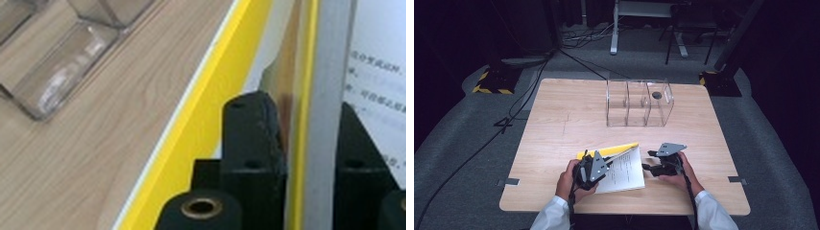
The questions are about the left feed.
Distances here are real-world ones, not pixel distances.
Straight-line distance, pixel x=87, y=21 to pixel x=360, y=135: 10.8 inches.
Compared with pixel x=360, y=135, pixel x=87, y=21 is farther from the lens by 9.6 inches.
Subtracting the depth of pixel x=251, y=111 from that of pixel x=18, y=211 gives 5.9 inches.
